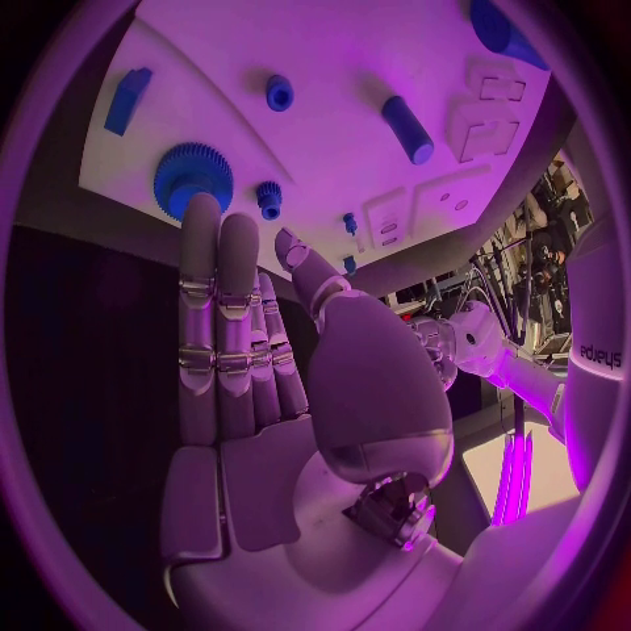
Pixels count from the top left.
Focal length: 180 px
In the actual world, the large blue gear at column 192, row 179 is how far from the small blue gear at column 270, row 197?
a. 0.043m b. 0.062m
b. 0.062m
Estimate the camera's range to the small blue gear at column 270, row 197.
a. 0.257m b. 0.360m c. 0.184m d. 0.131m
d. 0.131m
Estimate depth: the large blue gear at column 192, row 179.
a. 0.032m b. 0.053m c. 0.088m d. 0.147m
c. 0.088m
